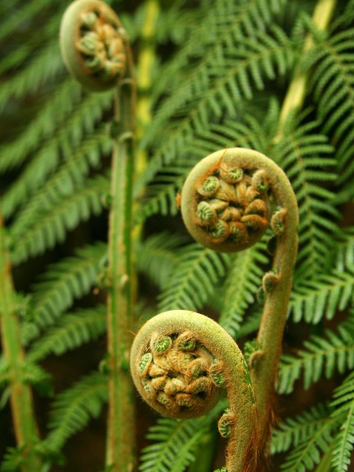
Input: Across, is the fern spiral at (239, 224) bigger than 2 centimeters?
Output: yes
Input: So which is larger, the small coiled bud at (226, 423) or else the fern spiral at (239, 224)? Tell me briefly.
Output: The fern spiral wins.
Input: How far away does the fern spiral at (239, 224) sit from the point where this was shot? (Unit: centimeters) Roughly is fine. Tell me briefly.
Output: Depth: 50 centimeters.
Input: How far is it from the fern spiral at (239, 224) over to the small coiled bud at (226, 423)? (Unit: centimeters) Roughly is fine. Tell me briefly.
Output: They're about 11 centimeters apart.
